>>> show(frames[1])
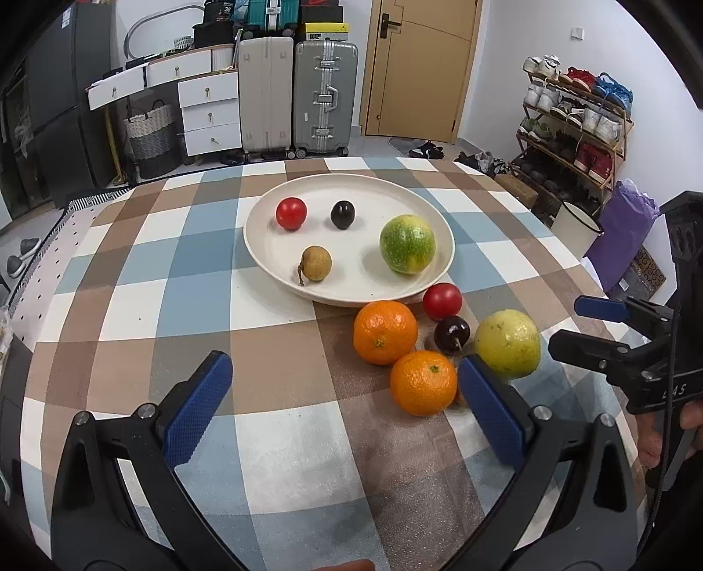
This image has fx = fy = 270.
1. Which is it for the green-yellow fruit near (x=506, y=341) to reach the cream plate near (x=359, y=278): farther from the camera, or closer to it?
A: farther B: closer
A
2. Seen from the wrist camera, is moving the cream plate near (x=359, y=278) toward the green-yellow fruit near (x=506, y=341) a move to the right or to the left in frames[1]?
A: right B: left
A
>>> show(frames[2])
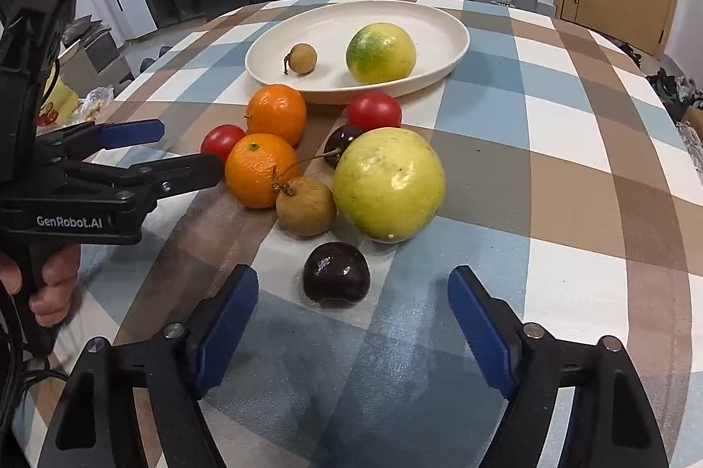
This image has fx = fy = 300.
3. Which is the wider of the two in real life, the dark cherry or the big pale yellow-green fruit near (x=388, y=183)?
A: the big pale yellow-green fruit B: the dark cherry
A
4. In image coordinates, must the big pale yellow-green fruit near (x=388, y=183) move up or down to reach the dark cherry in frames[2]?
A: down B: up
A
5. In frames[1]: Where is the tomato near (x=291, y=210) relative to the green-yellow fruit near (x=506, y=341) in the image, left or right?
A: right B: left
B
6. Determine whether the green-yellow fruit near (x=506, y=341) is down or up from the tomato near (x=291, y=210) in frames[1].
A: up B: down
B
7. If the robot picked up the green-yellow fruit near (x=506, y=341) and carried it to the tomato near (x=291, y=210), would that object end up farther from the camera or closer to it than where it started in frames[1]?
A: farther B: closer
A
